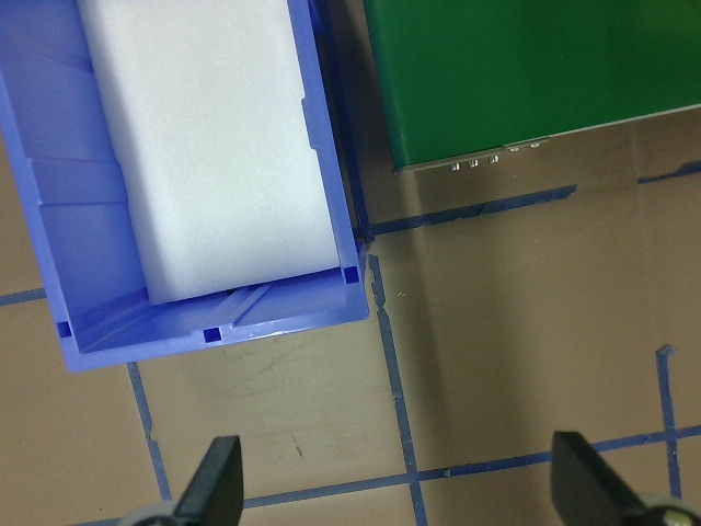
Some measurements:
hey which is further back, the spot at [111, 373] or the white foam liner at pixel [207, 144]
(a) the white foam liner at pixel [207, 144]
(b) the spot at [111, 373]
b
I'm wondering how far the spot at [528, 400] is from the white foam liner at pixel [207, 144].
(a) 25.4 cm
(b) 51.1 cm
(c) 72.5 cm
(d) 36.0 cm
d
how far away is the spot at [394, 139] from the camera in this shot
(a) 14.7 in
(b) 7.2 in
a
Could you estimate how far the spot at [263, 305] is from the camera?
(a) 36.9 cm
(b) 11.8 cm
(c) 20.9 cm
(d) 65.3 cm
a
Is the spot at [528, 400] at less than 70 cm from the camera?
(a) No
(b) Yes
b
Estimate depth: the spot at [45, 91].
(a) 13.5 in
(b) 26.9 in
a
